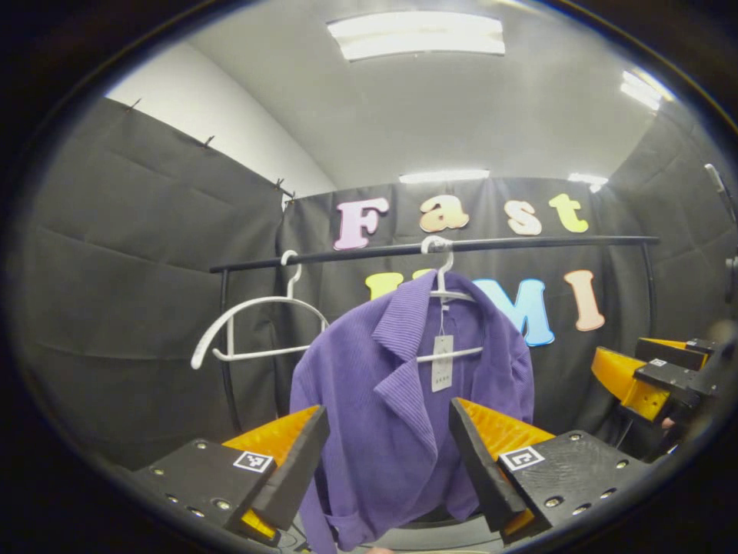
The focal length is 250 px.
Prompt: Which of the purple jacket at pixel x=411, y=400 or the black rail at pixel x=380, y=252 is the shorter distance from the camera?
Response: The purple jacket.

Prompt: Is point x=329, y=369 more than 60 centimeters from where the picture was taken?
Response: No.

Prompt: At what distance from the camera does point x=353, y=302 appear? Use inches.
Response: 42.2 inches.

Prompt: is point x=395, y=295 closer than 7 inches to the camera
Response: No.

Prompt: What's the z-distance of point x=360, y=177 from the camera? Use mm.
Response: 3016 millimeters.

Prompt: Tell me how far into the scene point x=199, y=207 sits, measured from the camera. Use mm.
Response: 916 millimeters.

